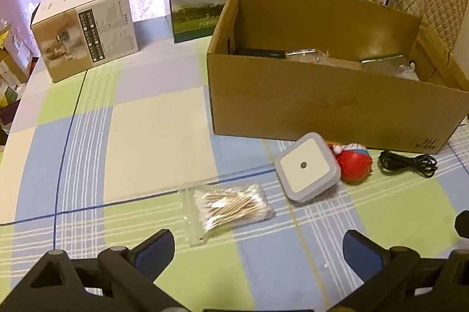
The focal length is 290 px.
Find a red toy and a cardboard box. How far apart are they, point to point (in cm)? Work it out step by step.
Red toy: pixel (355, 161), depth ~ 31.8 cm
Cardboard box: pixel (267, 97), depth ~ 31.4 cm
Offset in the image plane ~ 12.4 cm
Depth offset = 31.8 - 31.4 = 0.4 cm
Distance = sqrt(offset in the image plane**2 + depth offset**2) = sqrt(12.4**2 + 0.4**2) = 12.4 cm
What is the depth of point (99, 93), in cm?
41.3
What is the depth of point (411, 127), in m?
0.336
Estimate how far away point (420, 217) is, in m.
0.321
